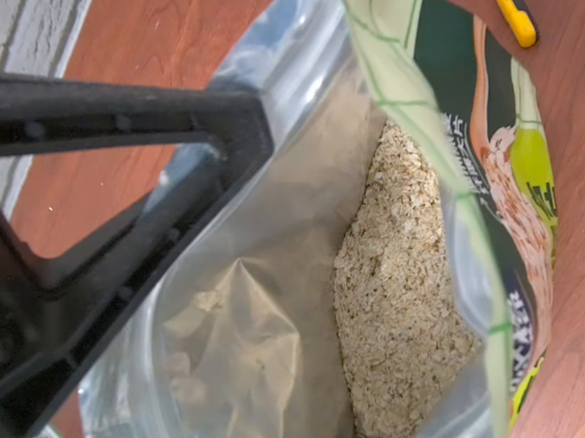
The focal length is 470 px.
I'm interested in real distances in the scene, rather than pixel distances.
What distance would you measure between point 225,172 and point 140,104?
24mm

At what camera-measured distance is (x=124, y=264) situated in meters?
0.111

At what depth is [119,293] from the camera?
0.112m

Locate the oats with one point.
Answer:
(397, 278)

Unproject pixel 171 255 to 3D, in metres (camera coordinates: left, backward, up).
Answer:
(0.027, -0.115, -0.008)

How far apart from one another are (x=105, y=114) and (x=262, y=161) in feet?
0.119

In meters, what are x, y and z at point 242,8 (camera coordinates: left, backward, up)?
(0.037, -0.401, 0.162)

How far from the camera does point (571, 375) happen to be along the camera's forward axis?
246 millimetres

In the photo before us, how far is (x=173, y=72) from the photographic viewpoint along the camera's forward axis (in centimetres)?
43.4

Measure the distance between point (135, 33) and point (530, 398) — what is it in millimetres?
433

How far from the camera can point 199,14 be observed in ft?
1.396

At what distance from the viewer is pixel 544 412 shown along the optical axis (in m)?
0.252

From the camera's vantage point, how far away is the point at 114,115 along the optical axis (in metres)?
0.105

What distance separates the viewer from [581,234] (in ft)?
0.818
